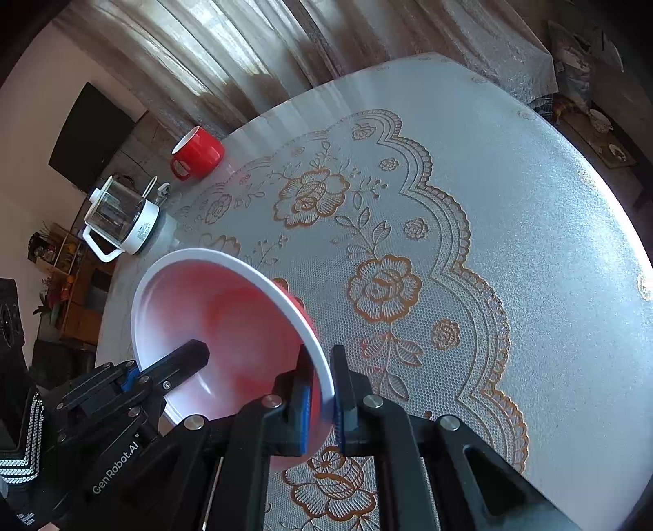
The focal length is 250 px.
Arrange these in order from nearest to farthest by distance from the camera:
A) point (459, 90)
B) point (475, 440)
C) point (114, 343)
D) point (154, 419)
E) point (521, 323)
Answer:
point (475, 440) < point (154, 419) < point (521, 323) < point (459, 90) < point (114, 343)

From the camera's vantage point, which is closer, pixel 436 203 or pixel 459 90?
pixel 436 203

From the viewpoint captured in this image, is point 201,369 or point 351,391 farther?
point 201,369

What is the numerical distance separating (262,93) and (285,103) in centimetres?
109.1

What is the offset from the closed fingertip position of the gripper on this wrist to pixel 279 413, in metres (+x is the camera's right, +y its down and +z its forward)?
(-0.015, 0.005, -0.056)

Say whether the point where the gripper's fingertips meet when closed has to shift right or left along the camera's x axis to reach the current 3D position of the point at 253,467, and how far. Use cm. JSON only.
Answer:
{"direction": "left", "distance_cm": 1.8}

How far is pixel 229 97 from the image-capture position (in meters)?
1.157

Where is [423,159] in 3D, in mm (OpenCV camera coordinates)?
(104, -128, 216)

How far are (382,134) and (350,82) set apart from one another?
225 millimetres

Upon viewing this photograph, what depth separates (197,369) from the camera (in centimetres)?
13.1

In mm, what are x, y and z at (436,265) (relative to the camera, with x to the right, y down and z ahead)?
(86, -15, 173)

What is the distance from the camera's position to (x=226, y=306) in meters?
0.138

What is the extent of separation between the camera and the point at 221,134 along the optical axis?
4.566 feet

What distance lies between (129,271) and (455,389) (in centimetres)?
63.7

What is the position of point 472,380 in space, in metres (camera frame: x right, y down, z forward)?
(0.098, 0.061, 0.132)

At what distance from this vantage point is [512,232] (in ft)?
0.498

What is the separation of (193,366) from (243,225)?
211 mm

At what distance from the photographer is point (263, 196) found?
1.002 feet

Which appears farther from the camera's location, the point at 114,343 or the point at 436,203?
the point at 114,343

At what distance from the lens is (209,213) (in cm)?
35.8

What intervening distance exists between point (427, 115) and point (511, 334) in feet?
0.879

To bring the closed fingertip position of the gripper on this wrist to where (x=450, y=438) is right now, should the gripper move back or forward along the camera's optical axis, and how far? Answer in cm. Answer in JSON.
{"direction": "back", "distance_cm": 7.2}

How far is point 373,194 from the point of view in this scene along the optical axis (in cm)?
22.6

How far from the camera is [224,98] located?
1.151 metres

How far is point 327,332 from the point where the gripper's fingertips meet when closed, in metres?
0.064

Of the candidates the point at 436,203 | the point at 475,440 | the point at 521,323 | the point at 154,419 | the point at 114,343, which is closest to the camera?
the point at 475,440

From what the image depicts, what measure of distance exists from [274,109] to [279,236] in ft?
1.229
